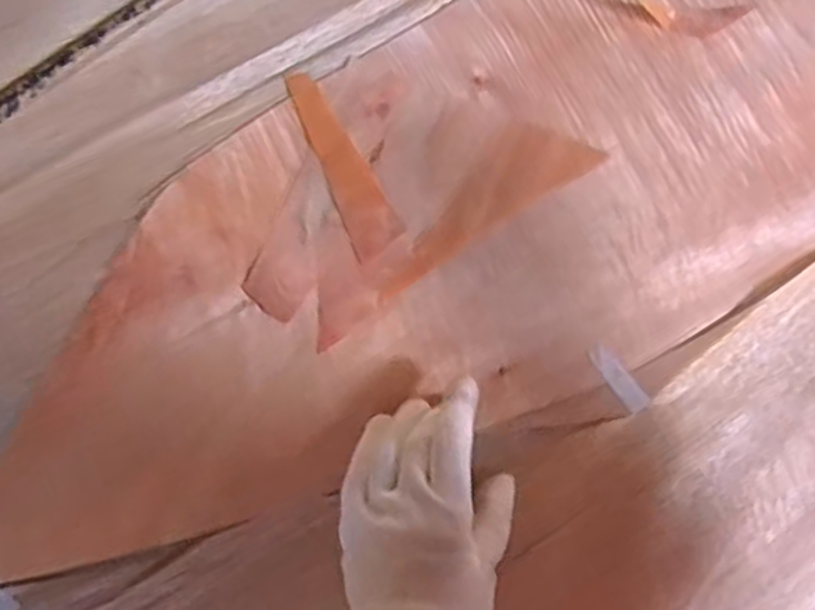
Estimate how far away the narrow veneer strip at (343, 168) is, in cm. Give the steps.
Edge pixels: (292, 74), (382, 252)
Physical size ≈ 13.4 cm
Size in the image = √((382 − 292)² + (252 − 74)²) = 199 px
Focal length ≈ 780 px
Depth = focal length × physical size / size in the image = 780 × 13.4 / 199 = 52.5 cm
